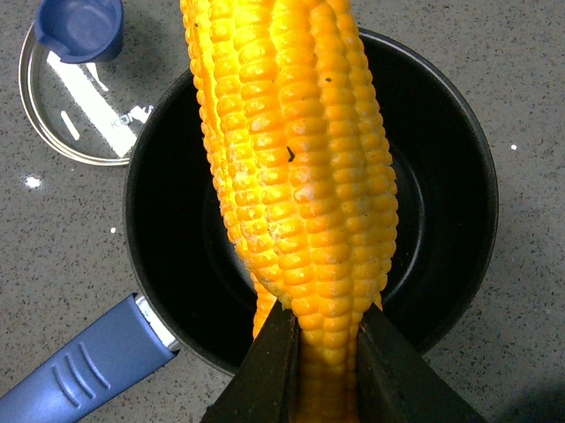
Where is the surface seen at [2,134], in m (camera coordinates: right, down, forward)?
(-0.223, -0.065, 0.277)

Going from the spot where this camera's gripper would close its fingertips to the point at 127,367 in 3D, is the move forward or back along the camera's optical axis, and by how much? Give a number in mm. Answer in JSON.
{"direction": "forward", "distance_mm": 52}

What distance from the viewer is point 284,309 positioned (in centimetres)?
8.5

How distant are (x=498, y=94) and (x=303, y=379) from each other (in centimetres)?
23.7

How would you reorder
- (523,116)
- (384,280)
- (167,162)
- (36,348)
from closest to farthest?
(384,280) < (167,162) < (523,116) < (36,348)

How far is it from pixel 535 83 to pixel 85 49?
0.962ft

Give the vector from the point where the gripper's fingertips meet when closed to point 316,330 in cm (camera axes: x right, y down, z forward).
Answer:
(0.0, 0.4, -2.0)

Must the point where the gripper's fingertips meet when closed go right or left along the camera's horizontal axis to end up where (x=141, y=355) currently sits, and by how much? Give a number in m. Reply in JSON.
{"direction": "left", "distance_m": 0.070}

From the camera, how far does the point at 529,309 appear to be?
0.211 metres

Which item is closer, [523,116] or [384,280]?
[384,280]

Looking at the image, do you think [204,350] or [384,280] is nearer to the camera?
[384,280]

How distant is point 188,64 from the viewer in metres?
0.263

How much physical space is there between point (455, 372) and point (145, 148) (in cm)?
21.7

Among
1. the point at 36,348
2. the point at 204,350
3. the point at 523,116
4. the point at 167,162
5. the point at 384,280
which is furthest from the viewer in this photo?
the point at 36,348

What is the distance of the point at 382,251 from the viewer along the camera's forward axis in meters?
0.086

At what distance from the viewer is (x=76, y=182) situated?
263 mm

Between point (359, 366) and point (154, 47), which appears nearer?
point (359, 366)

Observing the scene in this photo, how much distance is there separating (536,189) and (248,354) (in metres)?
0.229

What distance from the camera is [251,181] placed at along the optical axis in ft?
0.268

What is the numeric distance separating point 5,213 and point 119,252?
0.334 ft

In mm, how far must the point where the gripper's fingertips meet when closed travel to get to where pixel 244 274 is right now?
133

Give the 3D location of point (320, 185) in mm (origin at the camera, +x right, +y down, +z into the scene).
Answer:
(8, -7, 78)

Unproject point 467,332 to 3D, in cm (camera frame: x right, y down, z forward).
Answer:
(11.3, 7.2, 21.4)

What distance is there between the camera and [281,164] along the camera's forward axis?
0.079 m

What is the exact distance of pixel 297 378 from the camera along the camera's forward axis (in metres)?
0.079

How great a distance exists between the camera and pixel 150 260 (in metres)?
0.164

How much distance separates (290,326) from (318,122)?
4.6 cm
